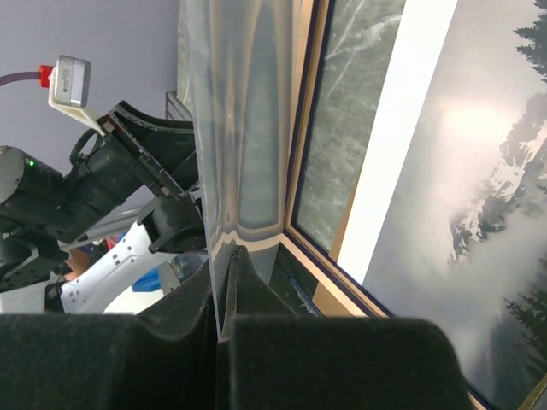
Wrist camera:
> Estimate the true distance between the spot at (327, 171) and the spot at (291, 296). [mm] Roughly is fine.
213
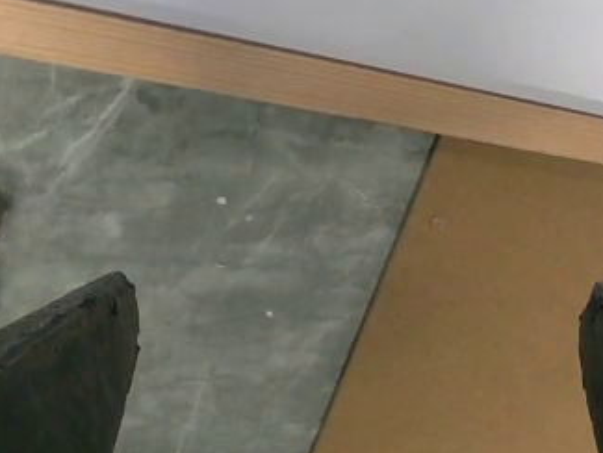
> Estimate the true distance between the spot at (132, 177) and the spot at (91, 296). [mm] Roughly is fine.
125
